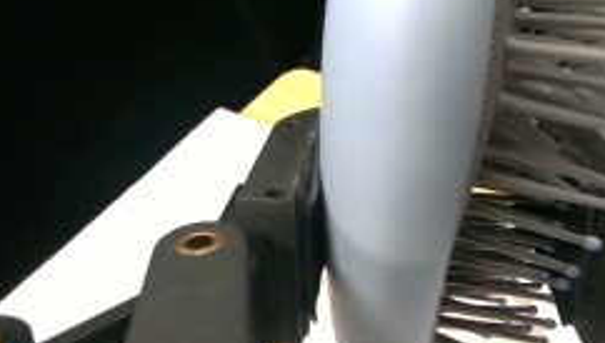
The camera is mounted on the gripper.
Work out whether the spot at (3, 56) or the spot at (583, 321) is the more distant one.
The spot at (3, 56).
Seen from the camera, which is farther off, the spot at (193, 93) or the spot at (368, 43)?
The spot at (193, 93).
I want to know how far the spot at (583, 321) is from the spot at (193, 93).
Approx. 1262mm.
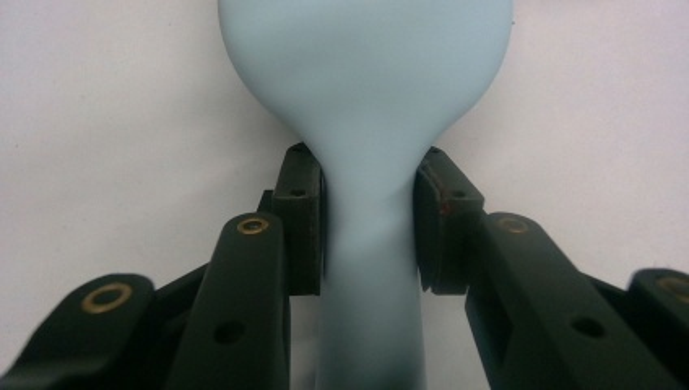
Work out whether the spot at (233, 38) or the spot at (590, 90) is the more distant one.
The spot at (590, 90).
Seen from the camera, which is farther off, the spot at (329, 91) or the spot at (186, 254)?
The spot at (186, 254).
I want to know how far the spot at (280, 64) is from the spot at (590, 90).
Approx. 105mm.
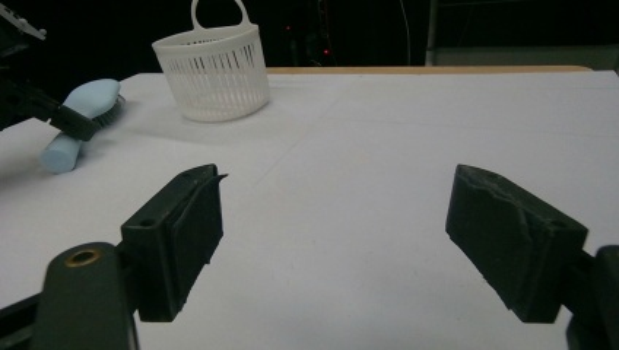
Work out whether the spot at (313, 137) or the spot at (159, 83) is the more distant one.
The spot at (159, 83).
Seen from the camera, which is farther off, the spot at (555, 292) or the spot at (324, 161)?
The spot at (324, 161).
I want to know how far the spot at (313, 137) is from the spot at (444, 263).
Approx. 186mm.
